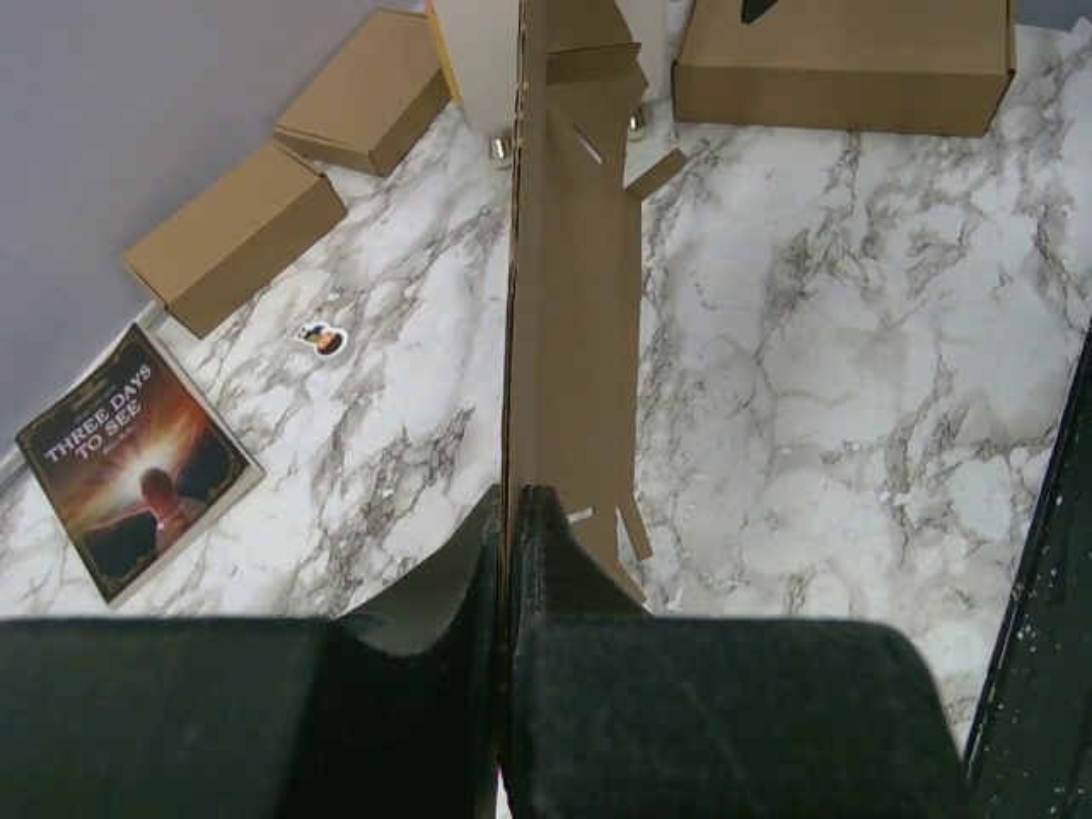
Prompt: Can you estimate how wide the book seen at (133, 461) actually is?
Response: 14.6 cm

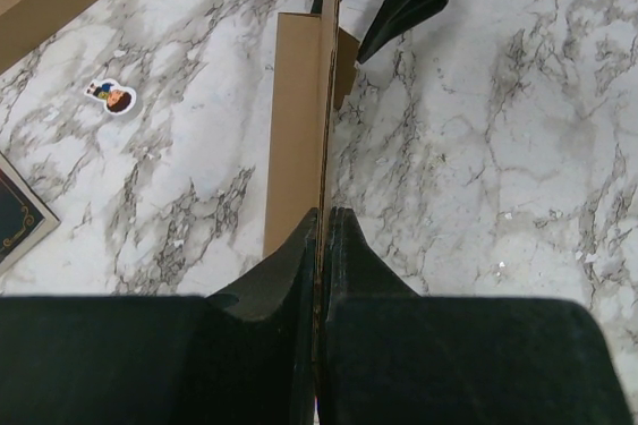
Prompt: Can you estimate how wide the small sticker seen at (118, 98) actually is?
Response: 2.6 cm

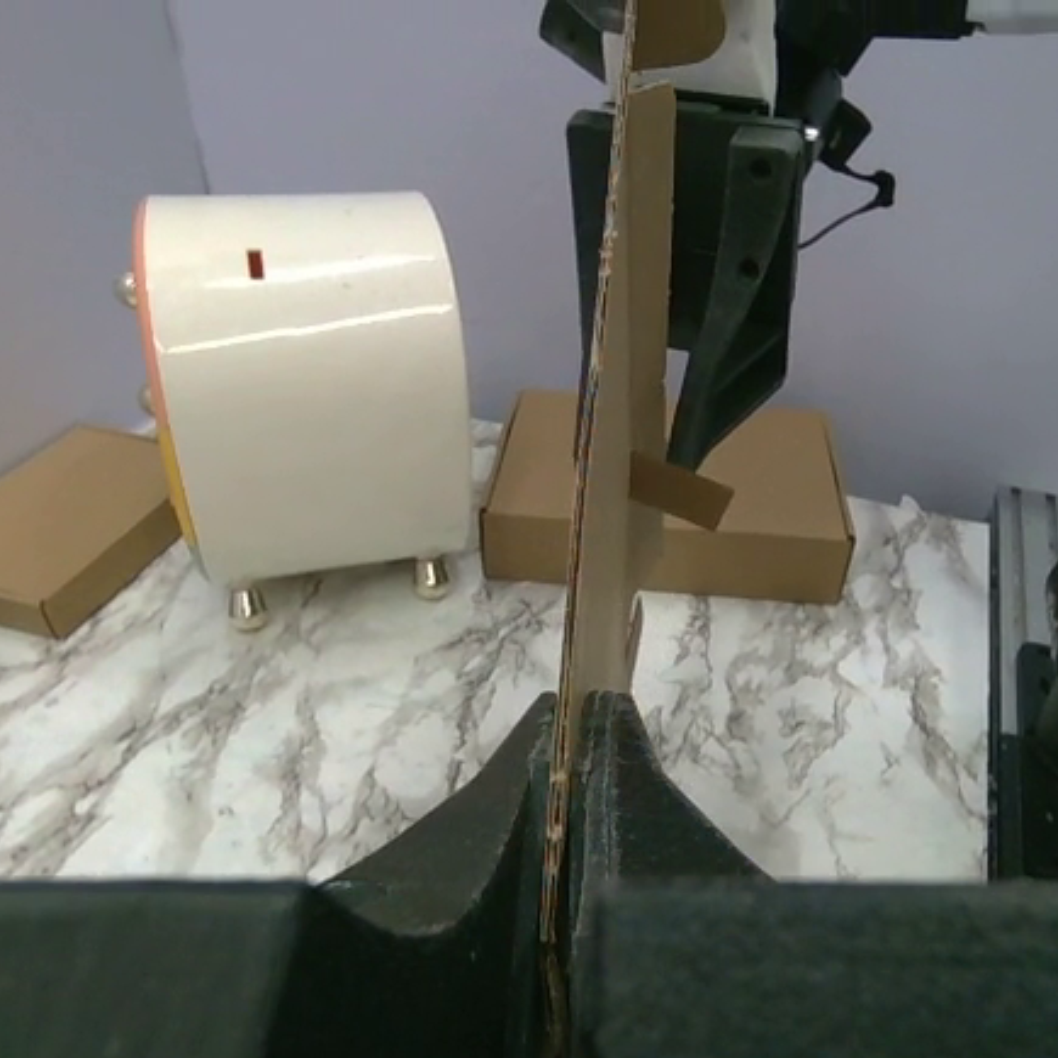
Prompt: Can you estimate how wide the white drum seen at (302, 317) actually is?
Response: 16.9 cm

